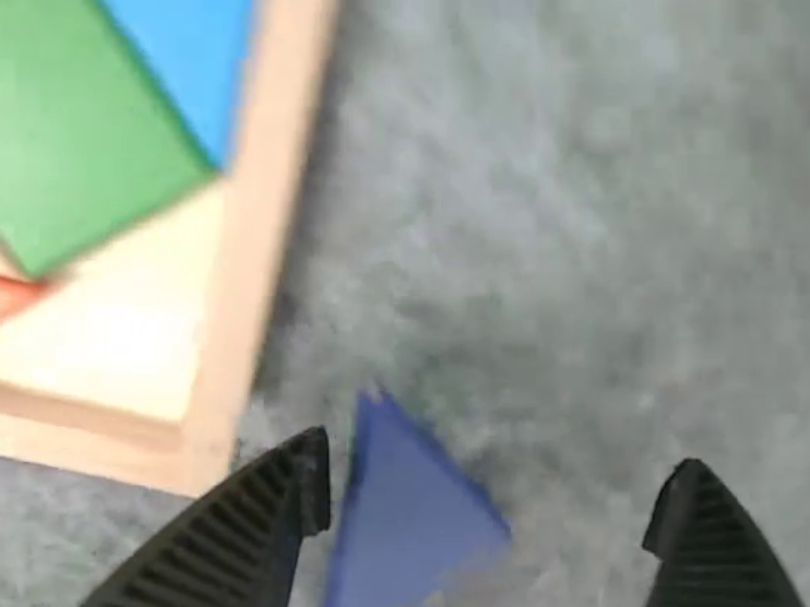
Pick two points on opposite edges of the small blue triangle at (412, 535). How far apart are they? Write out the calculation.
Actual size ≈ 3.7 cm
Opposite edges: (341, 523), (503, 551)
Apparent size = √((503 - 341)² + (551 - 523)²) = 164 px
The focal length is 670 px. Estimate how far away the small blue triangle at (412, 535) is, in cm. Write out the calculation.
Depth = focal length · actual size / apparent size = 670 · 3.7 / 164 = 15.1 cm
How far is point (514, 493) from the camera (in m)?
0.14
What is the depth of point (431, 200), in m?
0.12
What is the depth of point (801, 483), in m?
0.15
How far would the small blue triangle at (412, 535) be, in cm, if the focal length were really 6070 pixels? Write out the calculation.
Depth = focal length · actual size / apparent size = 6070 · 3.7 / 164 = 136.9 cm
